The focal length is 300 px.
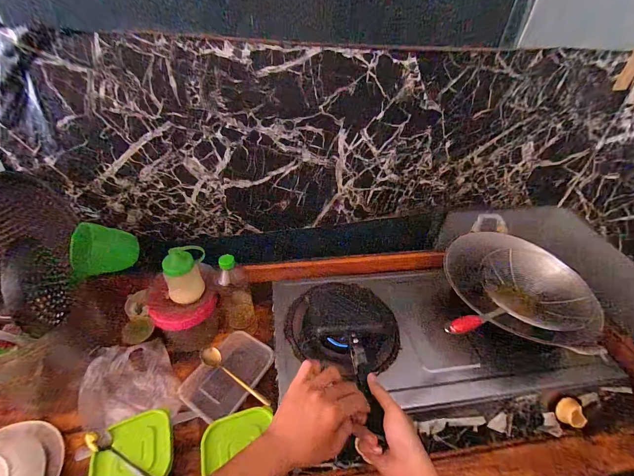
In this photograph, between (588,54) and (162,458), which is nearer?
(162,458)

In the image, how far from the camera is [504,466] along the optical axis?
0.574 meters

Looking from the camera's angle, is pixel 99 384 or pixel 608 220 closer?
pixel 99 384

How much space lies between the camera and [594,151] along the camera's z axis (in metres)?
0.899

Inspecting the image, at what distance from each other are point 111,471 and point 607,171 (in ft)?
4.497

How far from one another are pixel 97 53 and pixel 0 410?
0.708 meters

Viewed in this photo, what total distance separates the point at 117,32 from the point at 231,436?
0.696 metres

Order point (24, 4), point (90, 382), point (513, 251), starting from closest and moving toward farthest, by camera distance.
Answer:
point (24, 4), point (90, 382), point (513, 251)

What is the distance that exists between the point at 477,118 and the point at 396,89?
0.251m

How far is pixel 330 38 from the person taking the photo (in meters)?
0.555

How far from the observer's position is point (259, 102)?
1.956ft

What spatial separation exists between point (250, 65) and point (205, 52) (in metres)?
0.080

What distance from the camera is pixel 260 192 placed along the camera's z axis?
0.728 meters

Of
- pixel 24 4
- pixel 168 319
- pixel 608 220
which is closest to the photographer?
pixel 24 4

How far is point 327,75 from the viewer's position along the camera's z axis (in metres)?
0.593

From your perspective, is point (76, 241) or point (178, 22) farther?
point (76, 241)

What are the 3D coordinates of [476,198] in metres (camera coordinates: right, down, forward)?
(0.491, -0.122, 0.927)

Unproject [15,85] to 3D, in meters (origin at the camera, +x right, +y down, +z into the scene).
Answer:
(-0.503, -0.254, 0.483)

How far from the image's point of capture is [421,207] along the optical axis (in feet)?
2.912

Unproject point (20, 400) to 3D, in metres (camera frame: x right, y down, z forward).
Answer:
(-0.592, 0.325, 0.584)

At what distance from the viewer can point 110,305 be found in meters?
0.661

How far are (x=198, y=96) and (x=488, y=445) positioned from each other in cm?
85.9

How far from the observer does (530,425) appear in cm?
58.3
